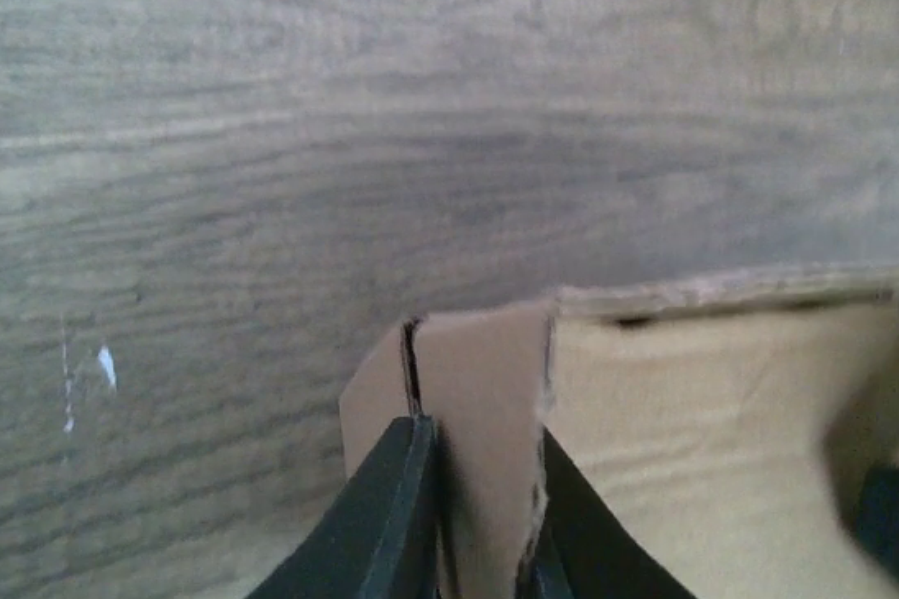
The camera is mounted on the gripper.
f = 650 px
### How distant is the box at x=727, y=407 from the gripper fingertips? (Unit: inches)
2.6 inches

